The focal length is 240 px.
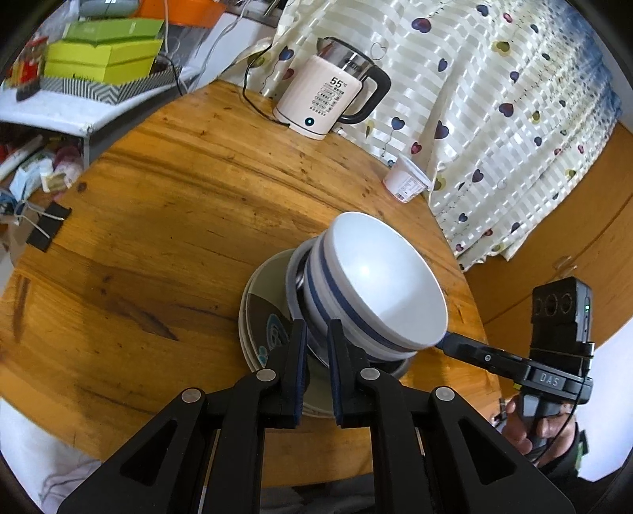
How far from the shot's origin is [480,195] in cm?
88.3

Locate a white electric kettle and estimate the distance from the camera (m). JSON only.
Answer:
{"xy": [325, 95], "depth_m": 0.419}

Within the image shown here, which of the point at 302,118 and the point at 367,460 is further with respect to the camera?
the point at 302,118

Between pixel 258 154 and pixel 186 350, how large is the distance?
301mm

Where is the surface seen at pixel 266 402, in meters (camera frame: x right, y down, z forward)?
(-0.016, 0.044, 0.069)

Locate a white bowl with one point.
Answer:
(384,277)

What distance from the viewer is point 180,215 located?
20.6 cm

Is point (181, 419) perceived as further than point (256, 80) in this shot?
No

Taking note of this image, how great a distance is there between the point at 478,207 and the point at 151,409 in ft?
4.073

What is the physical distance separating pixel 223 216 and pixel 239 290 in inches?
3.36

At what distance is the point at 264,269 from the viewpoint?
0.185 m

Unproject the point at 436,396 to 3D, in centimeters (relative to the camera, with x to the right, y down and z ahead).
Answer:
(4.0, 4.3, 6.3)

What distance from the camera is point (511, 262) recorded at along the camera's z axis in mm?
910

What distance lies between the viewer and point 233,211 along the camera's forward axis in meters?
0.248

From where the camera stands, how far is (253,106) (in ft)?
1.404

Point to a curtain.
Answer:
(495, 99)

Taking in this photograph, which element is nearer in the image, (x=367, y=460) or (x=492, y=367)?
(x=492, y=367)

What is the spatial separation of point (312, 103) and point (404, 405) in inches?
21.16

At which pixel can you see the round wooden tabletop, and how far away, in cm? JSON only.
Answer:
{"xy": [166, 206], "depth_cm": 20.2}

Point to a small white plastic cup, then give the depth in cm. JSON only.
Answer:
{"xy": [408, 182], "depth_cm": 53.1}

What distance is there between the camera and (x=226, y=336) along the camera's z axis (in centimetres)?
17.2

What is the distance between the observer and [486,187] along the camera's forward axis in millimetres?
846
